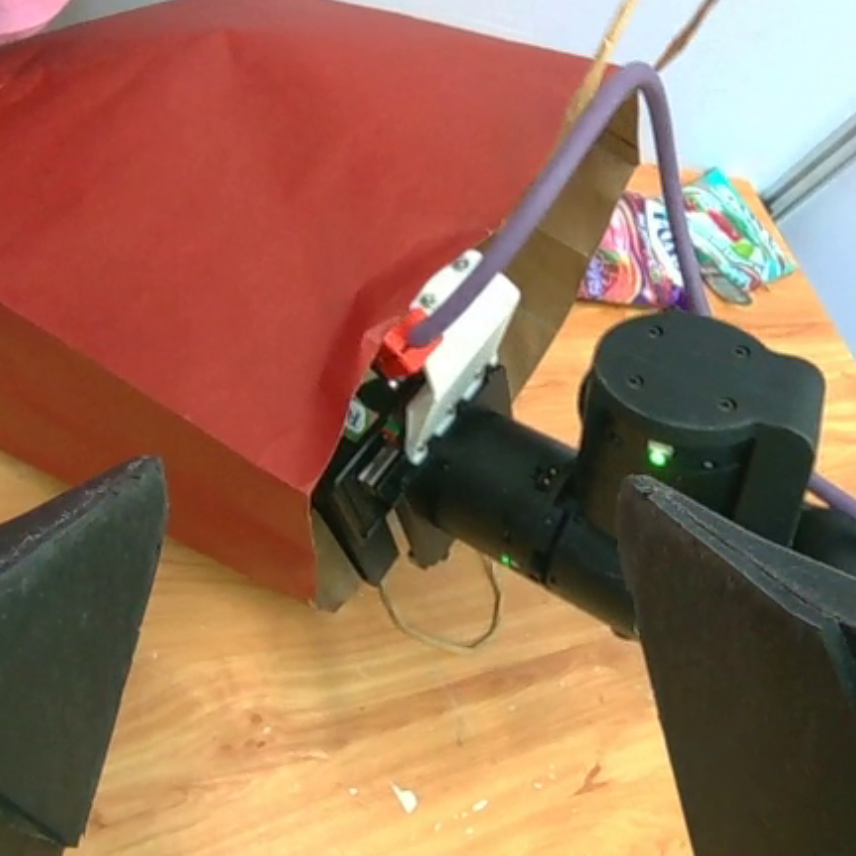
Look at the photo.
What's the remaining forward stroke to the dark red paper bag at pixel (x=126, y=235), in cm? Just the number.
13.1
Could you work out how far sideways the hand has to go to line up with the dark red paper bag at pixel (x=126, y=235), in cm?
9.5 left
